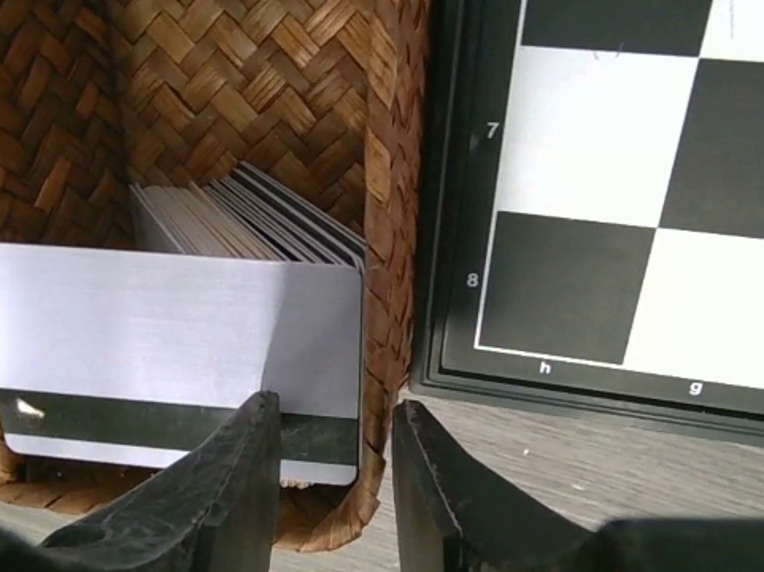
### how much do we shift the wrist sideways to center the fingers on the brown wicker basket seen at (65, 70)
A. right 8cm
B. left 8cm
B. left 8cm

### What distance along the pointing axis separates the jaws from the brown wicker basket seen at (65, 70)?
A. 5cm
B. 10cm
B. 10cm

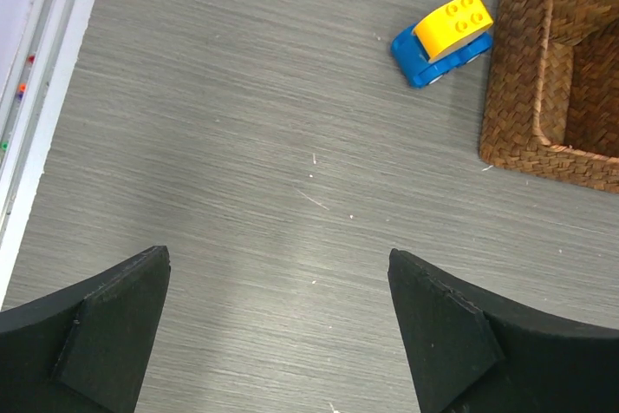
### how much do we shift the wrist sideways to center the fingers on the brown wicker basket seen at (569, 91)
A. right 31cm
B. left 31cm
A. right 31cm

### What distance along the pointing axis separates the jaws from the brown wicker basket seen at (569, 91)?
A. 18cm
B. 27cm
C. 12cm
B. 27cm

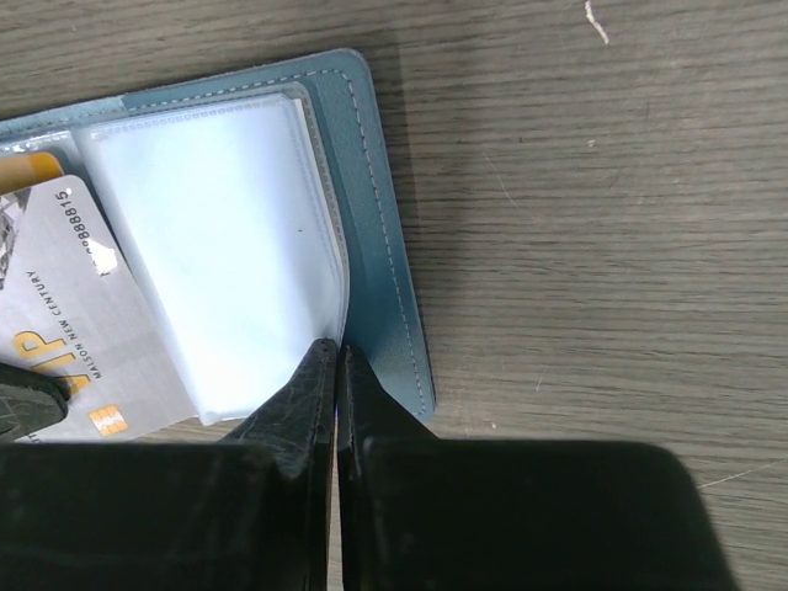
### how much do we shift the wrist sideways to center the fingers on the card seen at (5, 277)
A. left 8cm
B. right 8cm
A. left 8cm

